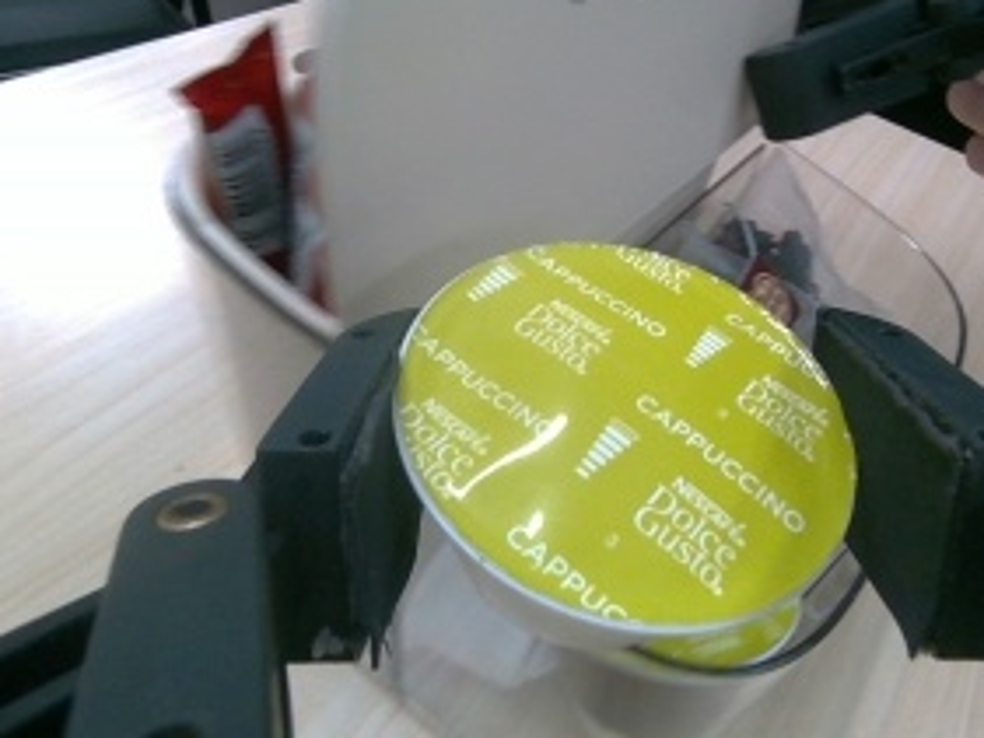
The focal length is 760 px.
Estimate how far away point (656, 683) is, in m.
0.132
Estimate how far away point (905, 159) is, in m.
0.499
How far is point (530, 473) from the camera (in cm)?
7.4
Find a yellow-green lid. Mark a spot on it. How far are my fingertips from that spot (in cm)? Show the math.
Where the fingertips would meet: at (611, 369), depth ≈ 11.4 cm
Yellow-green lid: at (625, 435), depth ≈ 7.9 cm
Ahead = object depth - fingertip depth = 7.9 - 11.4 = -3.5 cm
Right of the fingertips ≈ -0.2 cm
Down from the fingertips ≈ 0.5 cm
Distance = √(ahead² + right² + down²) = √((-3.5)² + (-0.2)² + 0.5²) = 3.5 cm
